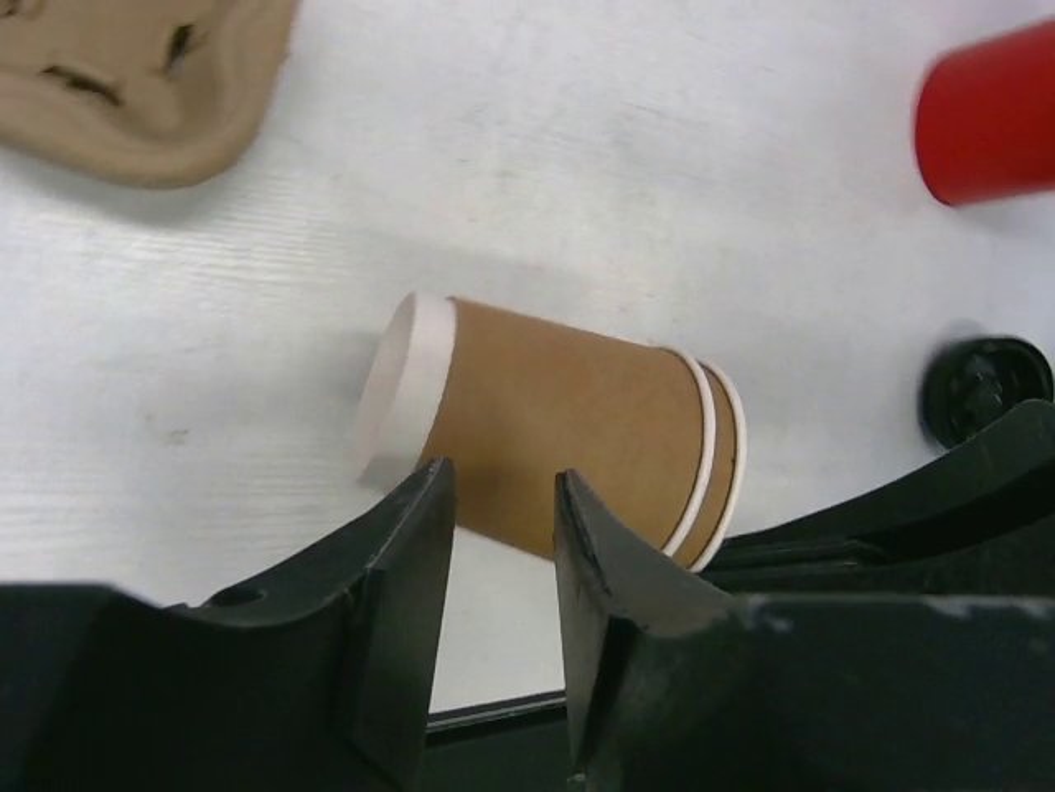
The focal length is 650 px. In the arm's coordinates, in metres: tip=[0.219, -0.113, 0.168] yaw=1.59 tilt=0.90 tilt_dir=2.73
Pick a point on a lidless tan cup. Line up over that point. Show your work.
Lidless tan cup: at (518, 396)
Where the gripper would land: (450, 455)
Offset right in the picture ≈ 0.018 m
Offset up in the picture ≈ 0.016 m
Picture right, in the arm's axes = (cos(yaw), sin(yaw)) = (cos(1.59), sin(1.59)) = (-0.019, 1.000)
Picture up, in the arm's axes = (-sin(yaw), cos(yaw)) = (-1.000, -0.019)
Move = offset right · picture right + offset up · picture up = 0.018 · (-0.019, 1.000) + 0.016 · (-1.000, -0.019) = (-0.016, 0.018) m
Target = tip + move = (0.219, -0.113) + (-0.016, 0.018) = (0.203, -0.095) m
Distance to move = √((-0.016)² + 0.018²) = 0.024 m
Lined up to begin with (within 0.02 m)? 0.024 ≥ 0.02, so no
